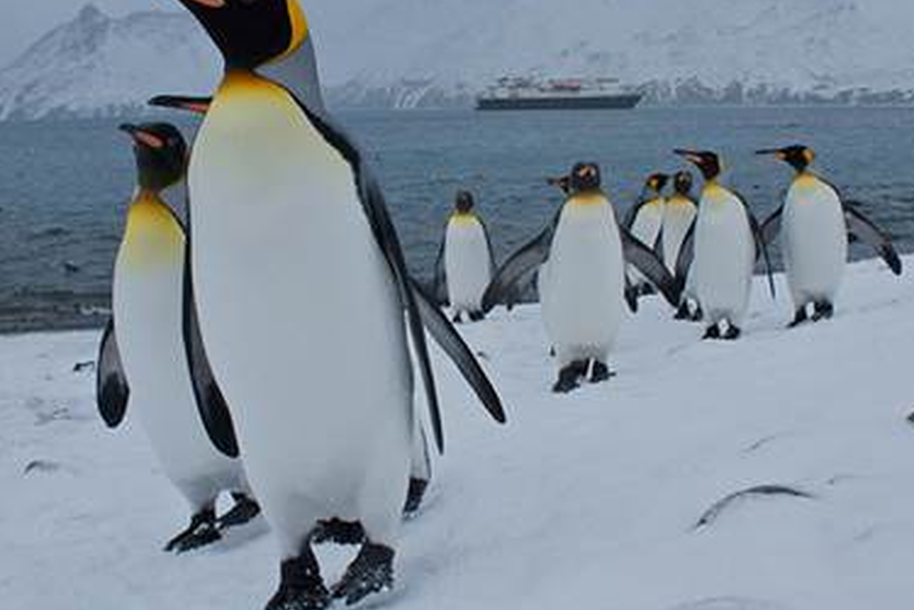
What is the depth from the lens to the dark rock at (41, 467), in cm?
546.9
